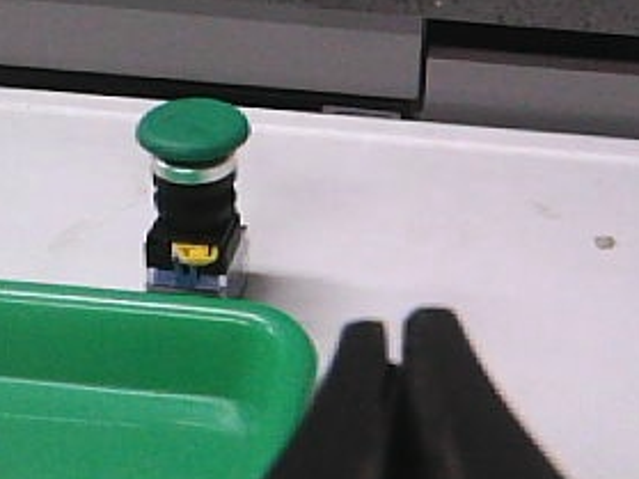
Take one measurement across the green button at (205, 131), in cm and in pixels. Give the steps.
Physical span ≈ 3.7 cm
Edge pixels: (138, 131), (248, 131)
Apparent span = 248 - 138 = 110 px
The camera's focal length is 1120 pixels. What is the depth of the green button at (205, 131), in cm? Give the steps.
Depth = focal length × physical span / apparent span = 1120 × 3.7 / 110 = 37.7 cm
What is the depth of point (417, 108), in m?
0.566
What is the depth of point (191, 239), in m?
0.387
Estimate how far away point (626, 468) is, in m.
0.357
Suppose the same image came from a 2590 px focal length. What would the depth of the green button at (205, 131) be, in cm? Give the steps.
Depth = focal length × physical span / apparent span = 2590 × 3.7 / 110 = 87.1 cm
